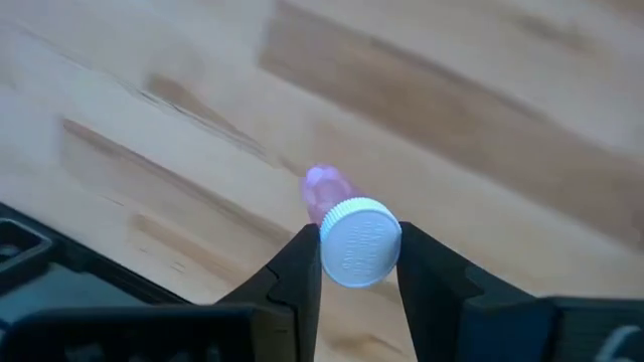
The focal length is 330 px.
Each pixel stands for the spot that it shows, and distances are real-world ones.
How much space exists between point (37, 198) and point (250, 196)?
172 mm

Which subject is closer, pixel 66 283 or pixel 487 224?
pixel 487 224

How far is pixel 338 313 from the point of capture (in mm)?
229

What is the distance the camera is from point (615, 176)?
0.178m

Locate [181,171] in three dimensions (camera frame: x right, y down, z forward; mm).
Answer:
(-99, -7, 218)

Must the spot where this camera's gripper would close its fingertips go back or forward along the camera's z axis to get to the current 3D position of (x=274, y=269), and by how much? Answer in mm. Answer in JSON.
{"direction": "back", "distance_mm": 38}

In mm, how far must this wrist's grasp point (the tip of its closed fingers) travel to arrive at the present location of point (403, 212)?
100

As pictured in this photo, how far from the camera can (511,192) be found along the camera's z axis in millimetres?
189

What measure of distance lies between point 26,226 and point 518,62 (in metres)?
0.351

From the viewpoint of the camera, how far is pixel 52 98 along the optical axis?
21.9 cm

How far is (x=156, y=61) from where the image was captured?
201 millimetres

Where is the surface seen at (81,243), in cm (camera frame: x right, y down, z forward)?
(-19.4, 4.8, 25.1)

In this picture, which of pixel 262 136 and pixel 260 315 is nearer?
pixel 260 315

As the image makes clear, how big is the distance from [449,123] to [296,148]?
91mm

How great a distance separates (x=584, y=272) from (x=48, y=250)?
363 mm

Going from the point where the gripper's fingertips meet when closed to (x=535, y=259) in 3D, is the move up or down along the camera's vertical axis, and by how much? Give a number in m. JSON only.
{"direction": "down", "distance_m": 0.029}

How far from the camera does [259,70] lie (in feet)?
0.631

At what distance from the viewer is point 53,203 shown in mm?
243

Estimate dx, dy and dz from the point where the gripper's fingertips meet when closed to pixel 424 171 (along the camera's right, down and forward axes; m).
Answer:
(0.046, -0.025, 0.084)

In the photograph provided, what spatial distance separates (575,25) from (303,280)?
0.616 ft

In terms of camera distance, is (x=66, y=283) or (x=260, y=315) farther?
(x=66, y=283)

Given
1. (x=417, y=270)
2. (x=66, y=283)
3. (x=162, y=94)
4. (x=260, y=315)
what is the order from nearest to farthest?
(x=260, y=315) < (x=417, y=270) < (x=162, y=94) < (x=66, y=283)

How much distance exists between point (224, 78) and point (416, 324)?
0.569 feet

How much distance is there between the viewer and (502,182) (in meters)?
0.188

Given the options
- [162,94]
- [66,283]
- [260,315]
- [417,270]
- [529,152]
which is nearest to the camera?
[260,315]

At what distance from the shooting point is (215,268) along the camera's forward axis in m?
0.236

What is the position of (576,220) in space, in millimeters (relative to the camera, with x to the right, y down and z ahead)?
(144, 23, 187)
